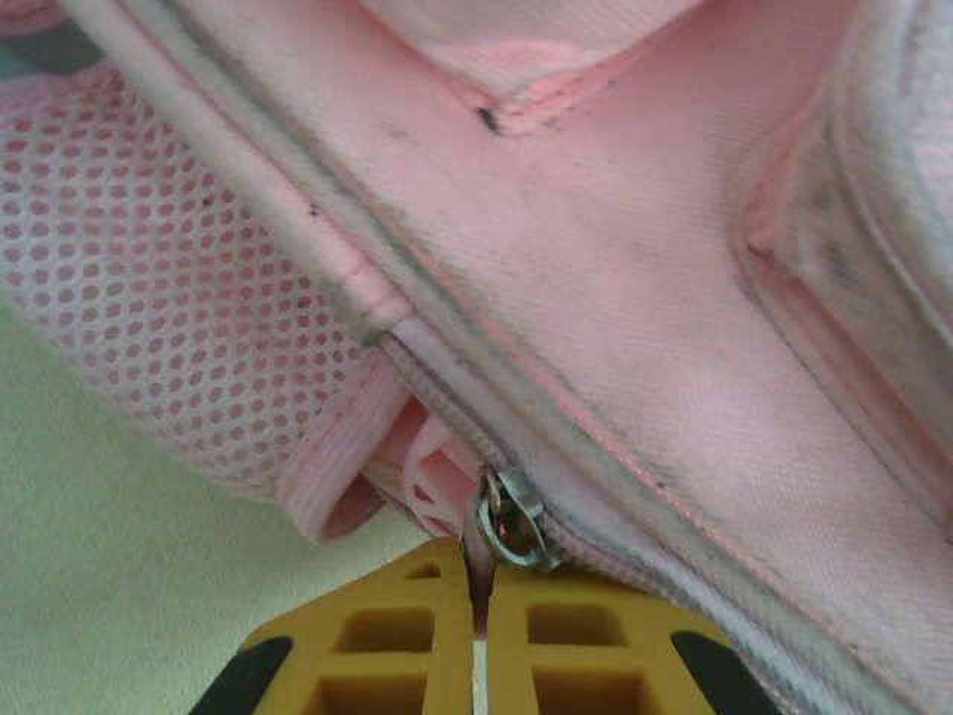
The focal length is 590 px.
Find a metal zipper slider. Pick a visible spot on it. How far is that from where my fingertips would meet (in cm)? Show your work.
Where the fingertips would meet: at (483, 574), depth ≈ 9.3 cm
Metal zipper slider: at (508, 502), depth ≈ 7.2 cm
Ahead = object depth − fingertip depth = 7.2 − 9.3 = -2.1 cm
Right of the fingertips ≈ 0.3 cm
Down from the fingertips ≈ -1.7 cm
Straight-line distance = √(ahead² + right² + down²) = √((-2.1)² + 0.3² + (-1.7)²) = 2.7 cm
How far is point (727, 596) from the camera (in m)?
0.069
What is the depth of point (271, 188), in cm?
7.0
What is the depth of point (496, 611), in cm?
6.6
